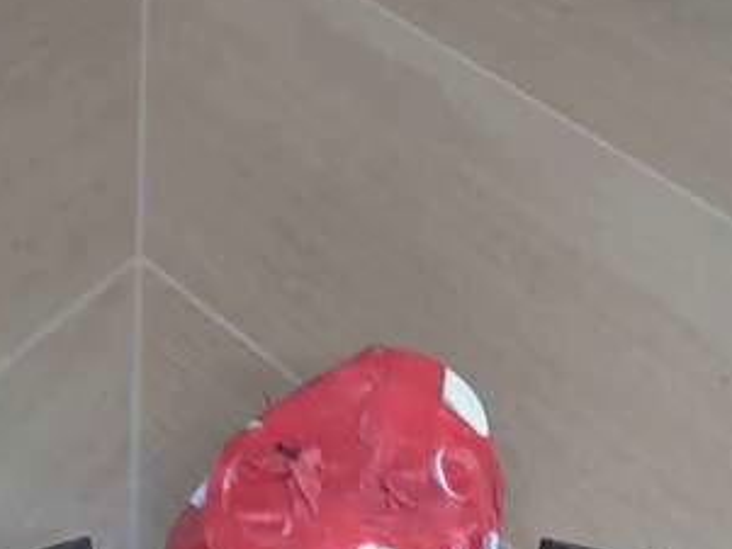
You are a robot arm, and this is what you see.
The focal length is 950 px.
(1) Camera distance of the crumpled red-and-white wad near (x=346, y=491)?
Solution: 20.0 cm.
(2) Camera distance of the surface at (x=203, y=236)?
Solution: 28.6 cm.
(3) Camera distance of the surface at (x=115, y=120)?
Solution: 31.0 cm.
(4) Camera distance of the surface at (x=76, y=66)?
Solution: 32.3 cm.
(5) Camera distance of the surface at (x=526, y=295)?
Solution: 29.0 cm.
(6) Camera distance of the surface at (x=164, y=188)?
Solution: 29.6 cm.
